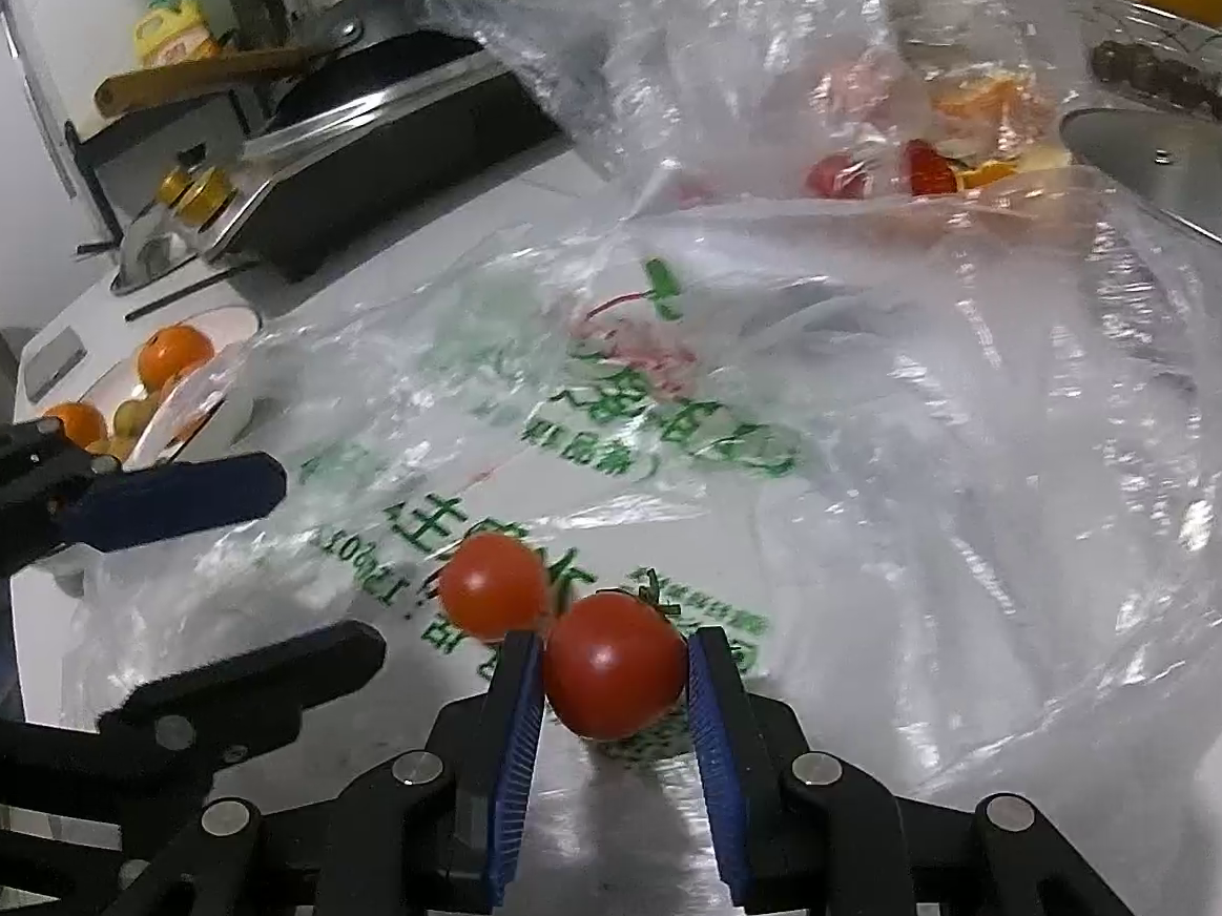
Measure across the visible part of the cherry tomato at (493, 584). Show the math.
True size ≈ 2.8 cm
Edges: (441, 603), (545, 567)
Size in pixels = √((545 − 441)² + (603 − 567)²) = 110 px
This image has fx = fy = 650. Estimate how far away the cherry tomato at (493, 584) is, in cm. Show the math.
Depth = focal length × true size ÷ size in pixels = 650 × 2.8 ÷ 110 = 16.5 cm
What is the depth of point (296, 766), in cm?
14.8
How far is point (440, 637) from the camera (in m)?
0.17
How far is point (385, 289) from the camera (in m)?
0.34
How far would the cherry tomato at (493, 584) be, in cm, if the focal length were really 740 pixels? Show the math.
Depth = focal length × true size ÷ size in pixels = 740 × 2.8 ÷ 110 = 18.8 cm
